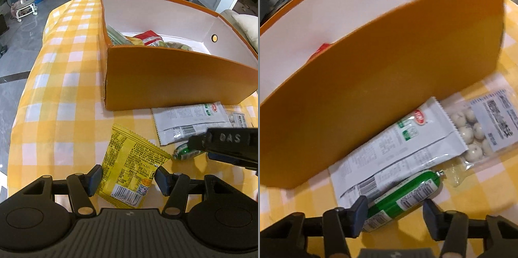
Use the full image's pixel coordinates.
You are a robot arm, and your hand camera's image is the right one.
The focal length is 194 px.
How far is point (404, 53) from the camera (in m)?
0.116
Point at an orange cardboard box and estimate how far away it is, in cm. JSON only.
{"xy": [352, 106], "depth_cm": 14.2}
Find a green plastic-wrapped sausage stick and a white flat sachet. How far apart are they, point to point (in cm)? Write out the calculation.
Green plastic-wrapped sausage stick: at (404, 198), depth ~ 15.2 cm
White flat sachet: at (399, 147), depth ~ 17.4 cm
Gap in the image plane ~ 4.1 cm
Depth gap = 17.4 - 15.2 = 2.2 cm
Straight-line distance = sqrt(gap in the image plane**2 + depth gap**2) = sqrt(4.1**2 + 2.2**2) = 4.7 cm
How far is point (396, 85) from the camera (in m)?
0.141
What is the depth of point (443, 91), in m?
0.174
